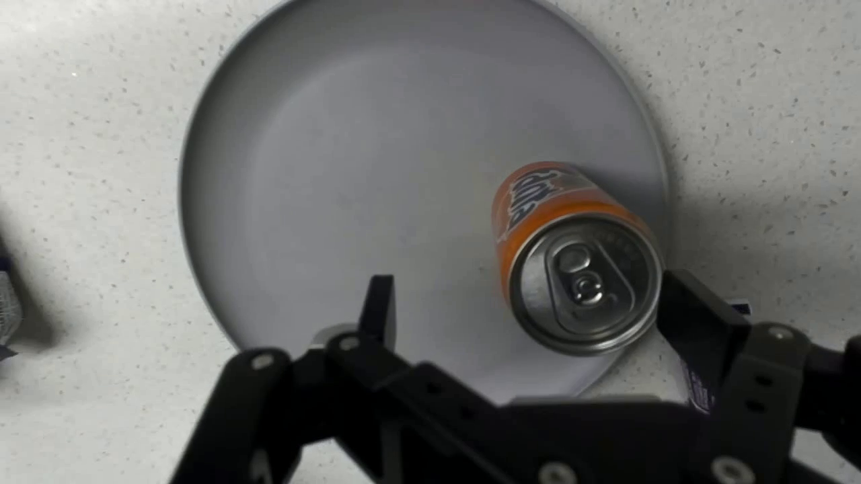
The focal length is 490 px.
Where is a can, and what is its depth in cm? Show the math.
Location: (581, 263)
Edge pixels: (500, 269), (656, 243)
Size in pixels = sqrt((656 - 500)**2 + (269 - 243)**2) = 158 px
Physical size ~ 5.3 cm
Depth = focal length * physical size / size in pixels = 490 * 5.3 / 158 = 16.4 cm
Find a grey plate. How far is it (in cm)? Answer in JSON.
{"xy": [381, 101], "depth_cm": 25.9}
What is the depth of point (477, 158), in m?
0.263
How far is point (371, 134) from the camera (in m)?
0.265
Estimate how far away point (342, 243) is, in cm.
28.6
